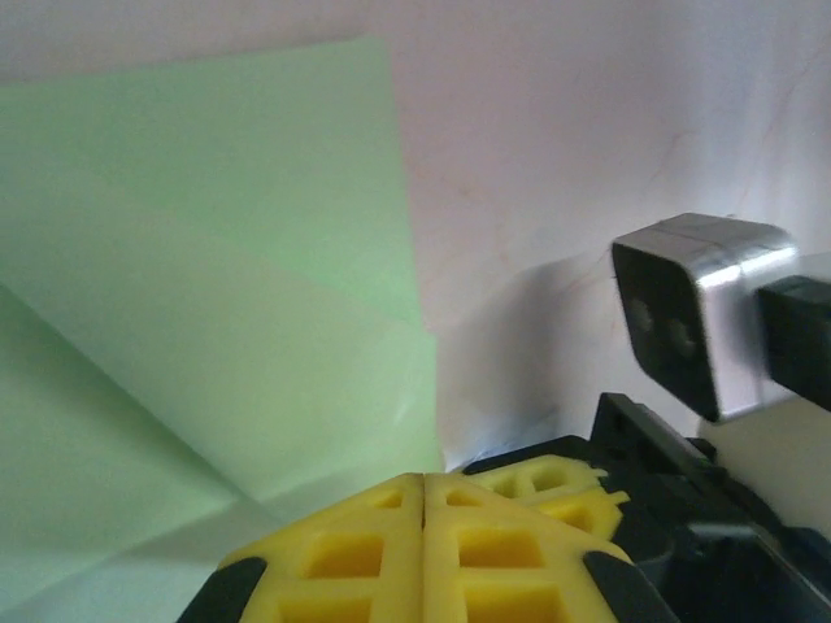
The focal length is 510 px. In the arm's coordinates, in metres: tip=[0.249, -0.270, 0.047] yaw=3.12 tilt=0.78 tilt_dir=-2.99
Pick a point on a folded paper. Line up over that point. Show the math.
Folded paper: pixel (221, 299)
Where the gripper would land: (324, 433)
Offset right in the picture ~ -0.020 m
Offset up in the picture ~ 0.036 m
Picture right, in the arm's axes = (cos(yaw), sin(yaw)) = (cos(3.12), sin(3.12)) = (-1.000, 0.022)
Picture up, in the arm's axes = (-sin(yaw), cos(yaw)) = (-0.022, -1.000)
Move = offset right * picture right + offset up * picture up = -0.020 * (-1.000, 0.022) + 0.036 * (-0.022, -1.000) = (0.019, -0.036) m
New position = tip + move = (0.249, -0.270) + (0.019, -0.036) = (0.268, -0.306) m
Length of the move = sqrt(0.019**2 + (-0.036)**2) = 0.041 m
Lined up before the move (within 0.02 m)? 0.041 >= 0.02, so no
